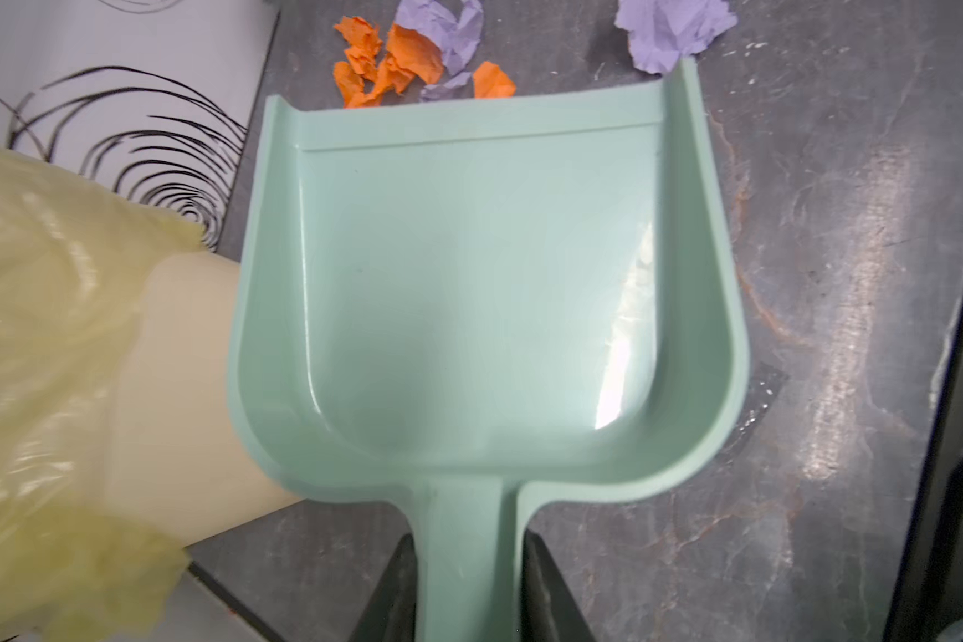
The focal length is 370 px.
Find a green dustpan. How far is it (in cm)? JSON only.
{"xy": [488, 354], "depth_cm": 12.7}
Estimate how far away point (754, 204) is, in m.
0.266
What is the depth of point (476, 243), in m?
0.134
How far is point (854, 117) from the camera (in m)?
0.249
